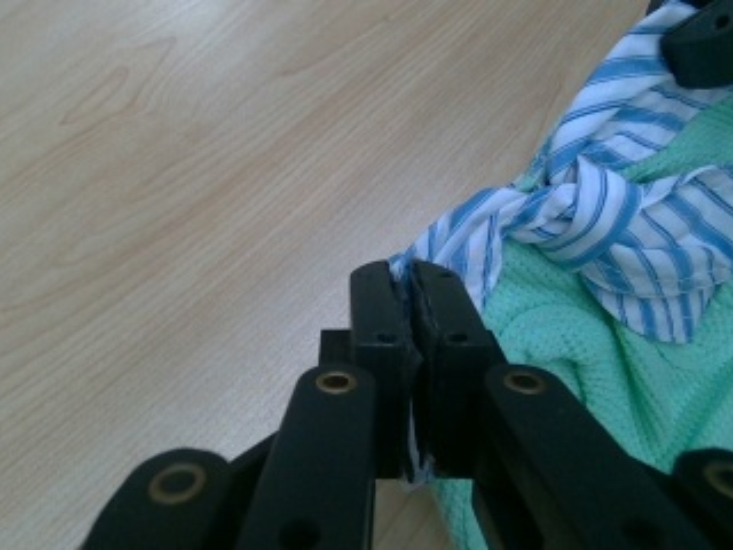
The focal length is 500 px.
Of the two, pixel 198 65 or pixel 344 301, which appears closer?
pixel 344 301

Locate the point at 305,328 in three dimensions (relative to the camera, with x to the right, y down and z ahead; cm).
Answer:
(-2.1, 1.8, 16.9)

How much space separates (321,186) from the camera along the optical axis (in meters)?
0.191

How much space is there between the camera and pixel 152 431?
152mm

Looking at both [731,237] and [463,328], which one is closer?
[463,328]

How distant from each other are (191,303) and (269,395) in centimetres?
4.2

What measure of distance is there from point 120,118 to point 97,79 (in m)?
0.024

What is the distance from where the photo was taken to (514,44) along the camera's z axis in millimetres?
229

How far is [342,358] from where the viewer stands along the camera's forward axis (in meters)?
0.089

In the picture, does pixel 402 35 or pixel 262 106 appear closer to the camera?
pixel 262 106

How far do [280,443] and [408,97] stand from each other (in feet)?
0.596

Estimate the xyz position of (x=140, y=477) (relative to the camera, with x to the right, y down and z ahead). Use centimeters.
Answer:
(-2.6, 2.3, 5.6)

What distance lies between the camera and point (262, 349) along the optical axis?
165 millimetres

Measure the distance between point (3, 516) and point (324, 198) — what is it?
143 millimetres

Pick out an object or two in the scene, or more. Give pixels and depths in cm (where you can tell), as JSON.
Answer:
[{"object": "green knit", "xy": [688, 379], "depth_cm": 16.2}, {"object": "knot", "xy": [605, 216]}]

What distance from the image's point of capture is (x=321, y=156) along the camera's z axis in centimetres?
19.6

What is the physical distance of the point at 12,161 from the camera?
183 millimetres

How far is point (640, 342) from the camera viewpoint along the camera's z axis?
161 mm
